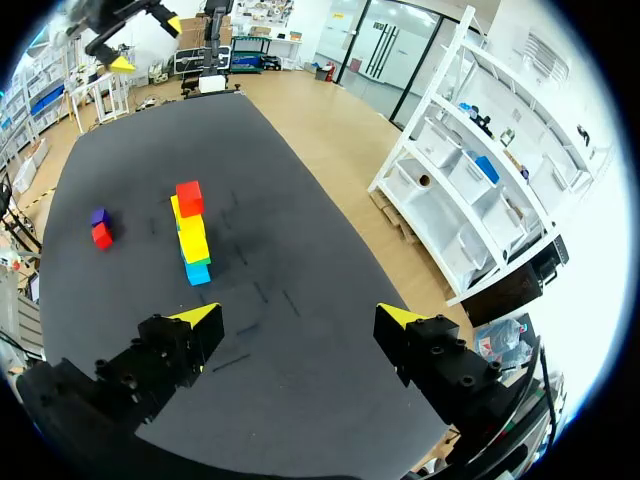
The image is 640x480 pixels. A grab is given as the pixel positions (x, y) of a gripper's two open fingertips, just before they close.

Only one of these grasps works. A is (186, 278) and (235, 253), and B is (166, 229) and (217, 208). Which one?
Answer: B

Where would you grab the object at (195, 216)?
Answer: [[170, 246], [204, 195]]

